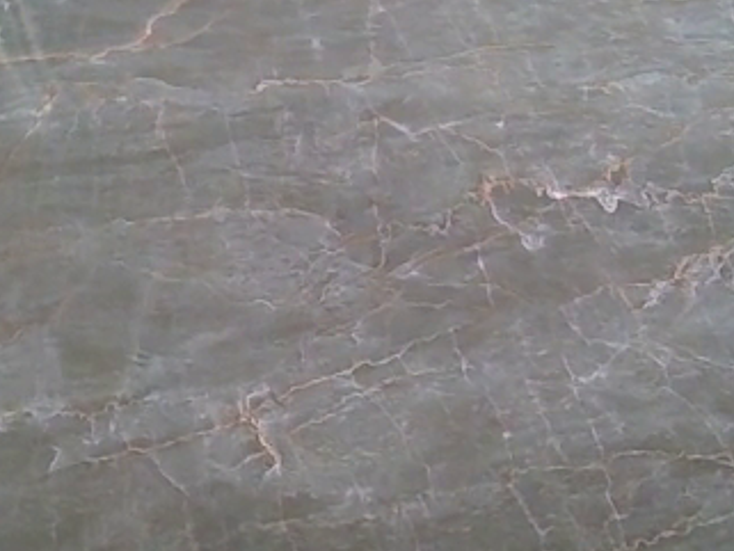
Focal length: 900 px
which of pixel 286,74 and pixel 99,250 does the camera see from farther away
Return JSON.

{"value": "pixel 286,74"}

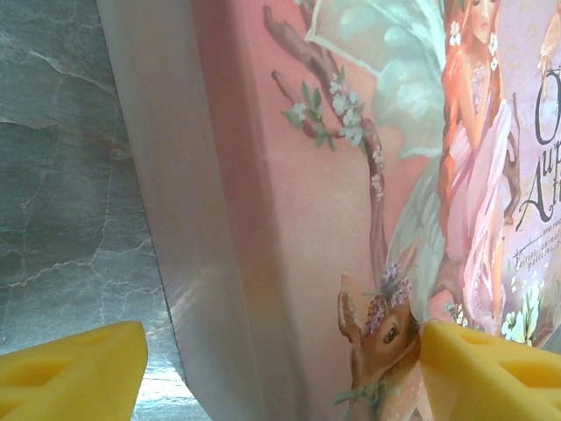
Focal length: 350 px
which of pixel 223,250 and pixel 139,286 does the camera see from farther away
Return JSON.

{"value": "pixel 139,286"}

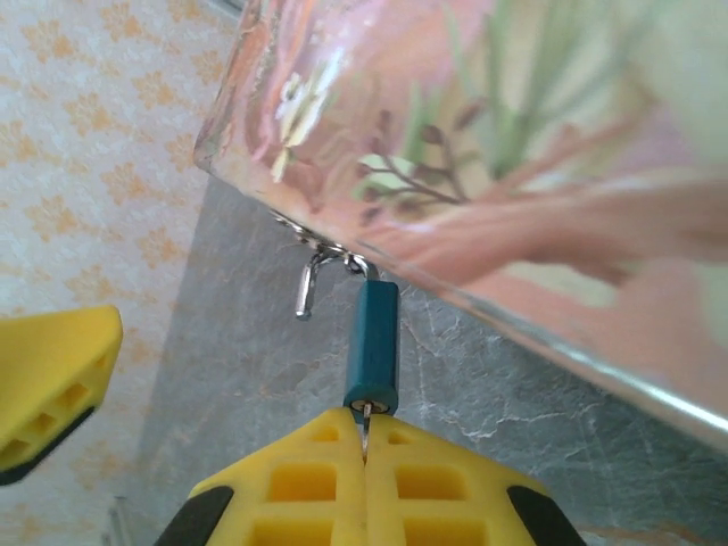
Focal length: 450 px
which of pixel 239,257 and pixel 416,479 does the camera see from farther away
Return JSON.

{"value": "pixel 239,257"}

